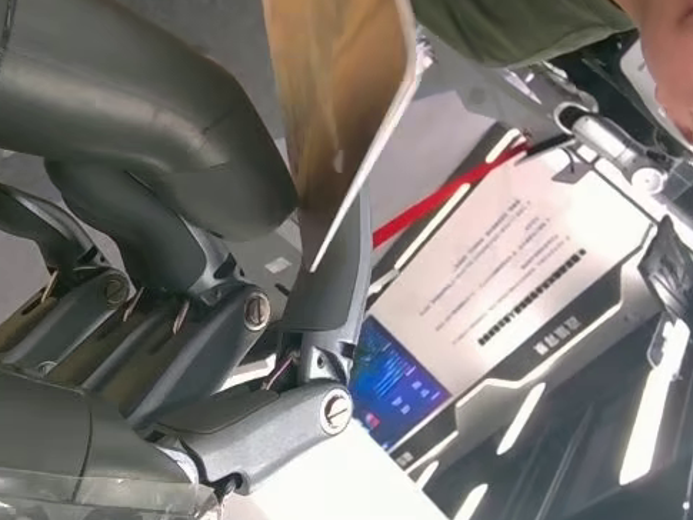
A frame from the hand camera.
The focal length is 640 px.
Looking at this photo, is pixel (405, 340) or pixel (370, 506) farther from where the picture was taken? pixel (405, 340)
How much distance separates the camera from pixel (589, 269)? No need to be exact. 5.8 m
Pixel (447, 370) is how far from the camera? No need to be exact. 5.7 m
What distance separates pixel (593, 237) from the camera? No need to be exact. 5.9 m
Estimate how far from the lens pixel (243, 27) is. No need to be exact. 2.4 m
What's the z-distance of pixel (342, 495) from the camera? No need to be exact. 3.8 m
